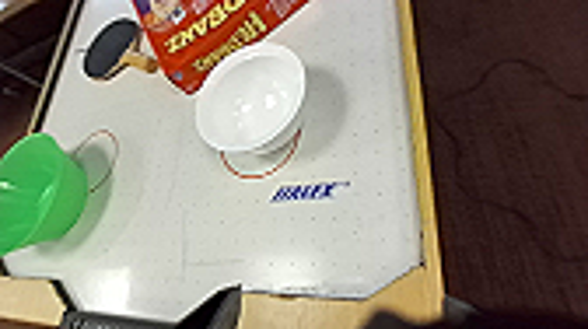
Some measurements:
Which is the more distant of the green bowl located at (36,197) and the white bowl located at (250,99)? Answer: green bowl
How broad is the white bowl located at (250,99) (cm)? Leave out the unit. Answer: 13.6
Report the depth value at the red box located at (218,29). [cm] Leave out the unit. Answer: 46.5
